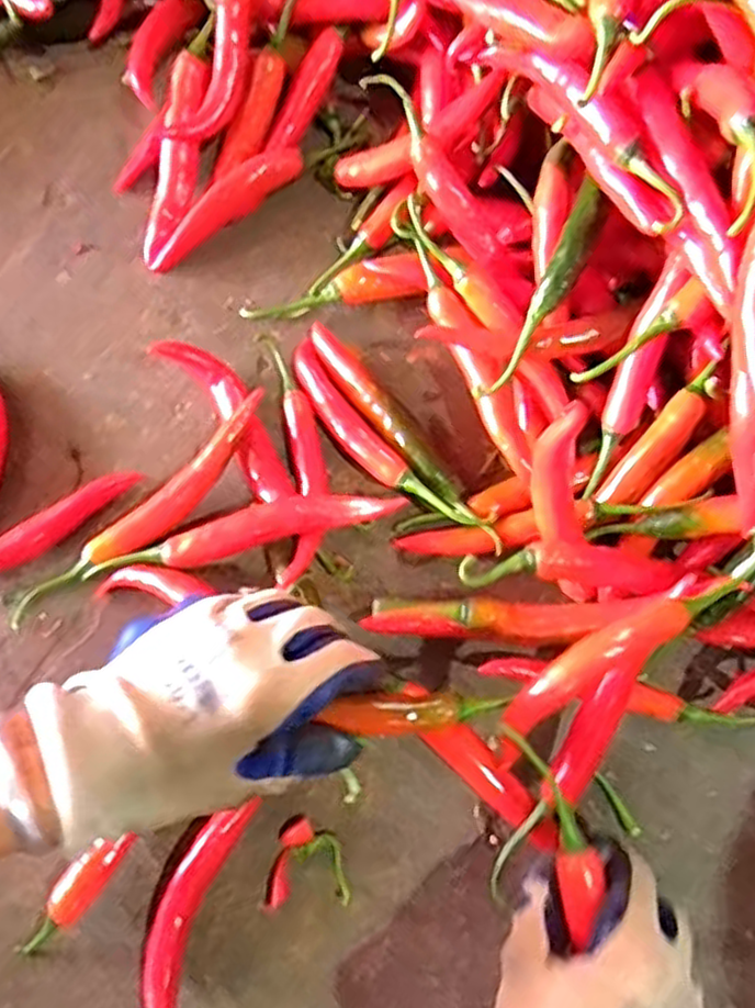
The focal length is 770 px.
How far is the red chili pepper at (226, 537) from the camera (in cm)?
41.1
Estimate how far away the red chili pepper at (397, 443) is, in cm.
43.4
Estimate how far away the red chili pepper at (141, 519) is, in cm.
41.9
